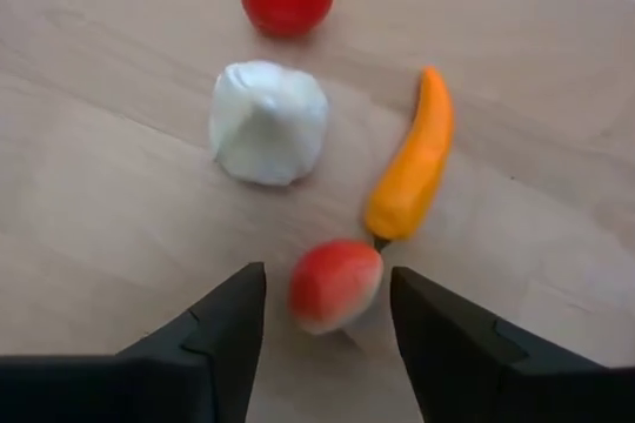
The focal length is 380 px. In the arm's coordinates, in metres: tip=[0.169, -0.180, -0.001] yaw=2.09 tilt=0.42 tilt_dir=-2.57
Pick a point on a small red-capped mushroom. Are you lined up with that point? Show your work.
Small red-capped mushroom: at (336, 275)
Going straight down, the gripper lands at: (334, 277)
Offset right in the image ≈ 0.000 m
Offset up in the image ≈ 0.001 m
Image right, in the arm's axes = (cos(yaw), sin(yaw)) = (cos(2.09), sin(2.09)) = (-0.496, 0.868)
Image up, in the arm's axes = (-sin(yaw), cos(yaw)) = (-0.868, -0.496)
Move = offset right · image right + offset up · image up = 0.000 · (-0.496, 0.868) + 0.001 · (-0.868, -0.496) = (-0.001, 0.000) m
Target = tip + move = (0.169, -0.180) + (-0.001, 0.000) = (0.168, -0.180) m
Distance to move = √((-0.001)² + 0.000²) = 0.001 m
Lined up (within 0.02 m)? 0.001 < 0.02, so yes
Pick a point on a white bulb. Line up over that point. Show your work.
White bulb: at (268, 111)
Going straight down, the gripper lands at: (334, 277)
Offset right in the image ≈ -0.018 m
Offset up in the image ≈ 0.045 m
Image right, in the arm's axes = (cos(yaw), sin(yaw)) = (cos(2.09), sin(2.09)) = (-0.496, 0.868)
Image up, in the arm's axes = (-sin(yaw), cos(yaw)) = (-0.868, -0.496)
Move = offset right · image right + offset up · image up = -0.018 · (-0.496, 0.868) + 0.045 · (-0.868, -0.496) = (-0.030, -0.038) m
Target = tip + move = (0.169, -0.180) + (-0.030, -0.038) = (0.139, -0.218) m
Distance to move = √((-0.030)² + (-0.038)²) = 0.048 m
Already lined up (within 0.02 m)? 0.048 ≥ 0.02, so no
